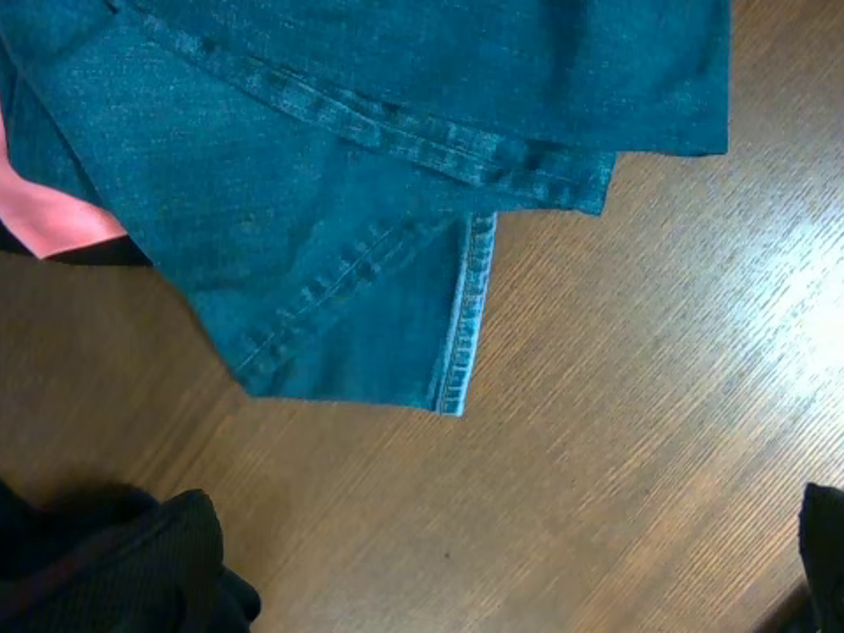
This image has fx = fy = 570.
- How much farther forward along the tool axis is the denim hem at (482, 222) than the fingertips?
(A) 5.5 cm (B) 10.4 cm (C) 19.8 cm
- (C) 19.8 cm
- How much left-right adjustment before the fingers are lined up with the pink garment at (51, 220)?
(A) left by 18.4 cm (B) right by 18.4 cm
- (A) left by 18.4 cm
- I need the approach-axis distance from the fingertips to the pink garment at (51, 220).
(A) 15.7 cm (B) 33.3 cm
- (A) 15.7 cm
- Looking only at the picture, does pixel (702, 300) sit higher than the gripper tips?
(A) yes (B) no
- (A) yes
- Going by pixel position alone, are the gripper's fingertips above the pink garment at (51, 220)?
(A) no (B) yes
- (A) no
